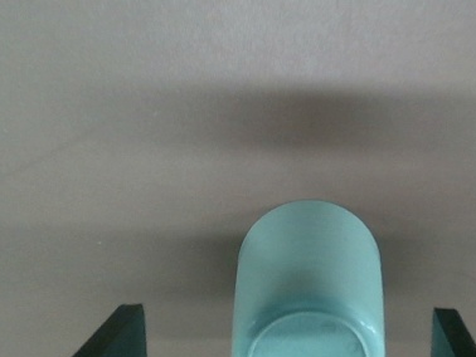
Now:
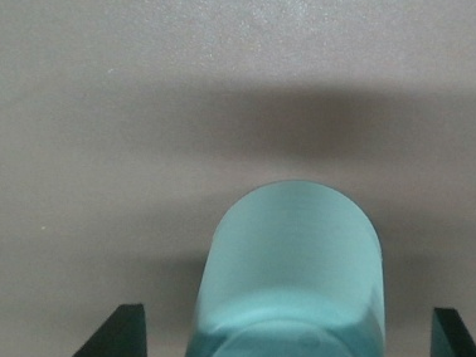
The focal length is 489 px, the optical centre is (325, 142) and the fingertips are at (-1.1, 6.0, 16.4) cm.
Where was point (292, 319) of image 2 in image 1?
[315, 312]
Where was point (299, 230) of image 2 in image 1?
[315, 242]
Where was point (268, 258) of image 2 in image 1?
[293, 265]
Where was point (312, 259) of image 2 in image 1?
[328, 266]
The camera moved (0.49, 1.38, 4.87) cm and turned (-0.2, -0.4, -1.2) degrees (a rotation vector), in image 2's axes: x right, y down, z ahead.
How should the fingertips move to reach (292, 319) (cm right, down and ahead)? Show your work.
Match in image 1: (315, 312)
Lens distortion: small
With the camera's turn undone = (315, 312) rotated by (0.2, 0.4, 1.2) degrees = (315, 310)
Shift in x = 315 - 292 = 23 px
Pixels from centre = 315 - 325 = -10 px
Depth = (focal length * move right - pixels from centre * move ahead) / shift = (489 * 0.49 - (-10) * 4.87) / 23 = (239.61 - (-48.7)) / 23 = 288.31 / 23 = 12.5 cm
Right of the camera = (x - centre x) * depth / focal length = (292 - 325) * 12.5 / 489 = -0.8 cm
Down from the camera = (y - centre y) * depth / focal length = (319 - 142) * 12.5 / 489 = 4.5 cm
Offset = (right, down, depth) - fingertips = (-0.8, 4.5, 12.5) - (-1.1, 6.0, 16.4) = (0.3, -1.5, -3.9) cm
Between the fingers? no
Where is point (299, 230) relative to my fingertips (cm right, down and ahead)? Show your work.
Match in image 1: (315, 242)
Lens distortion: small
With the camera's turn undone = (315, 242) rotated by (0.2, 0.4, 1.2) degrees = (316, 240)
Shift in x = 316 - 299 = 17 px
Pixels from centre = 316 - 325 = -9 px
Depth = (focal length * move right - pixels from centre * move ahead) / shift = (489 * 0.49 - (-9) * 4.87) / 17 = (239.61 - (-43.83)) / 17 = 283.44 / 17 = 16.7 cm
Right of the camera = (x - centre x) * depth / focal length = (299 - 325) * 16.7 / 489 = -0.9 cm
Down from the camera = (y - centre y) * depth / focal length = (230 - 142) * 16.7 / 489 = 3.0 cm
Offset = (right, down, depth) - fingertips = (-0.9, 3.0, 16.7) - (-1.1, 6.0, 16.4) = (0.2, -3.0, 0.3) cm
Between the fingers? no
